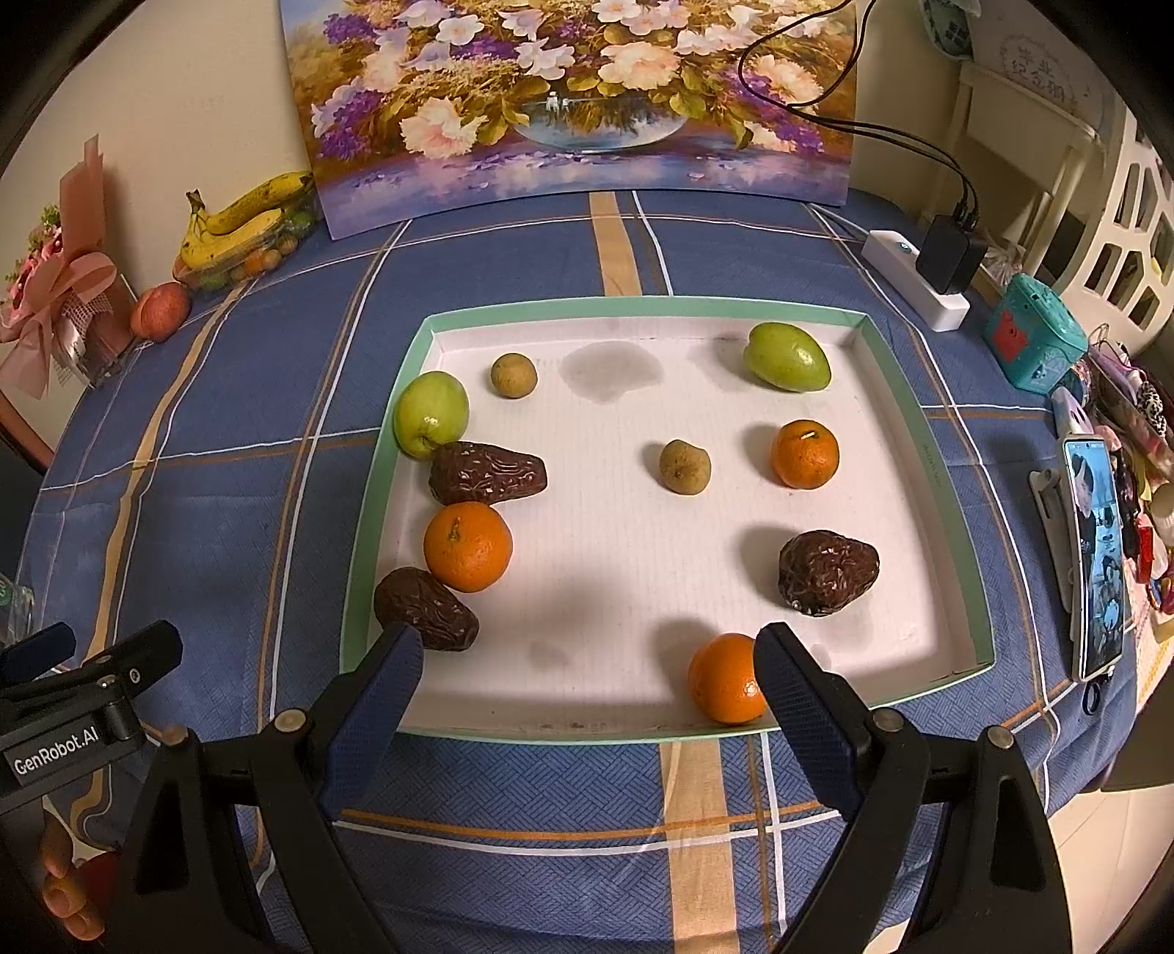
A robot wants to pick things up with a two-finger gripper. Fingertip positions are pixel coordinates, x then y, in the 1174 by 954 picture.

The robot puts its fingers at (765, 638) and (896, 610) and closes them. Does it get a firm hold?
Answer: No

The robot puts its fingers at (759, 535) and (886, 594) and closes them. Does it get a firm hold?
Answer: Yes

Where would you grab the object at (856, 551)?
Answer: [[818, 527], [832, 642]]

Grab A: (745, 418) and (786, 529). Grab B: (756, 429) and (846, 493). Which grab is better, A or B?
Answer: B

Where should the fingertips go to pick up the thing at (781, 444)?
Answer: [[754, 434], [843, 498]]

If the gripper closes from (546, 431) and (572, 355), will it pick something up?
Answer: No

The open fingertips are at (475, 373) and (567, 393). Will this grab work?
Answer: Yes

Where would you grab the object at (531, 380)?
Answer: [[475, 367], [561, 409]]

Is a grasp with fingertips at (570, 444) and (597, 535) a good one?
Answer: No

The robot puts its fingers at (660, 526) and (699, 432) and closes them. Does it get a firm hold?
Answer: Yes

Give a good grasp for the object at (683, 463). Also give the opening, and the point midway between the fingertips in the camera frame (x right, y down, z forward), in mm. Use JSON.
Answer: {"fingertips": [[657, 514], [704, 441]], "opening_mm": 48, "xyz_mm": [47, -14, 214]}

